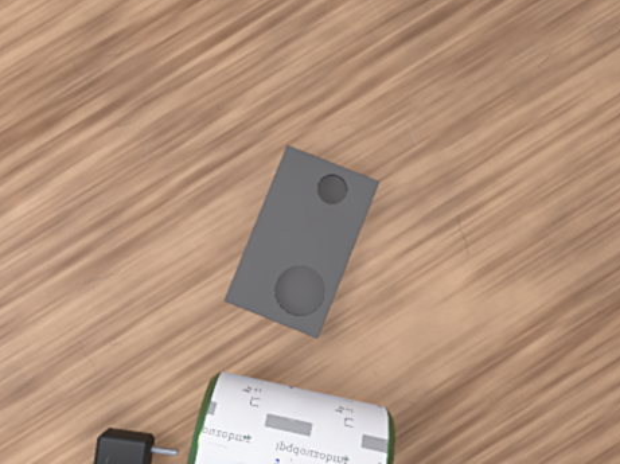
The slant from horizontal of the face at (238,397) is 55°.
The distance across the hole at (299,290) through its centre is 1.3 inches.
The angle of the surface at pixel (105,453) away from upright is 88°.
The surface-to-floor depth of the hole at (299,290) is 0.2 inches.
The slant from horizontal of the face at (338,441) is 33°.
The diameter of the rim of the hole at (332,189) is 0.8 inches.
